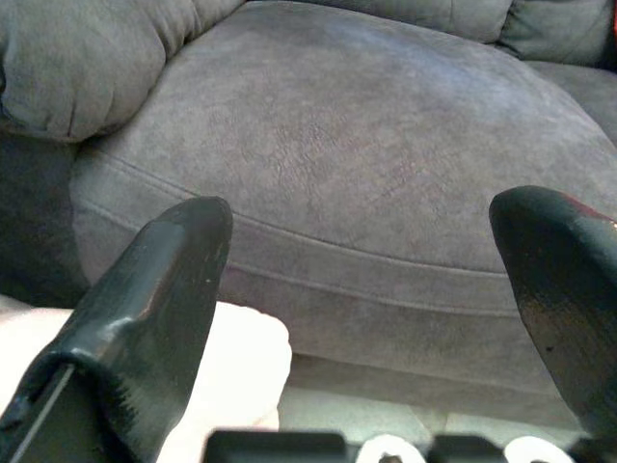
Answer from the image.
camera proximity the surface at (275, 40) vs the surface at (203, 67):
The surface at (203, 67)
the surface at (541, 17) distance from viewpoint:
683 mm
more distant of the surface at (152, 132) / the surface at (481, 109):
The surface at (481, 109)
the surface at (203, 67) to the surface at (304, 135) straight line:
121 mm
distance camera to the surface at (296, 75):
353 mm
the surface at (304, 135) distance from lens:
311 mm
